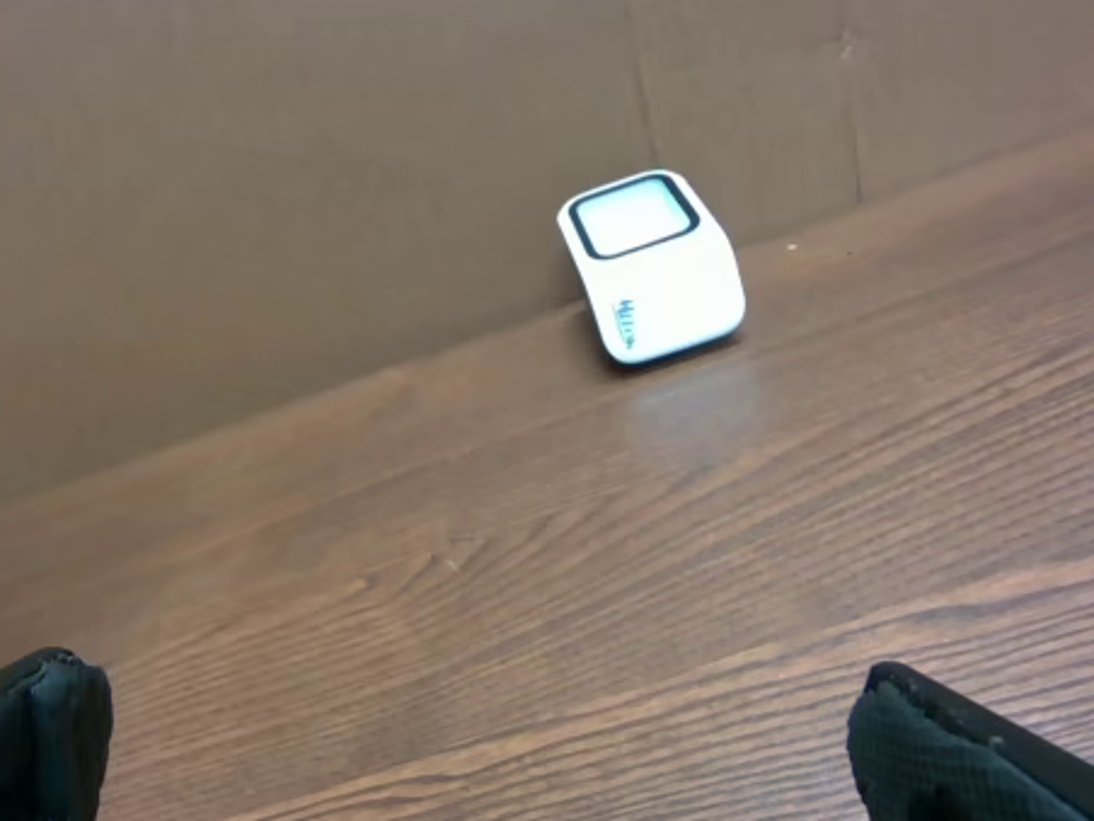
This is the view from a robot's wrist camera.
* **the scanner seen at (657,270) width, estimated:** 9.2 centimetres
